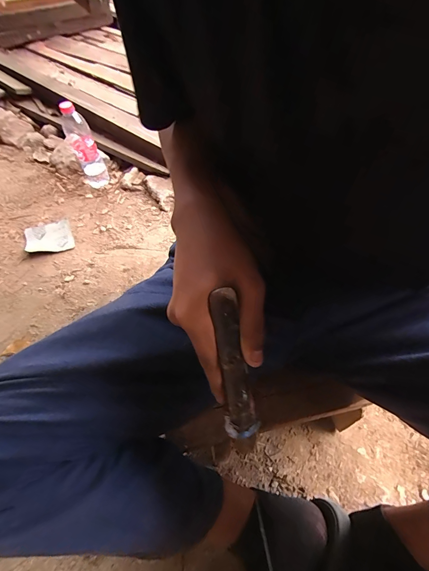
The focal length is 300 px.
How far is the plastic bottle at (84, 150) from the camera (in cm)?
84.9
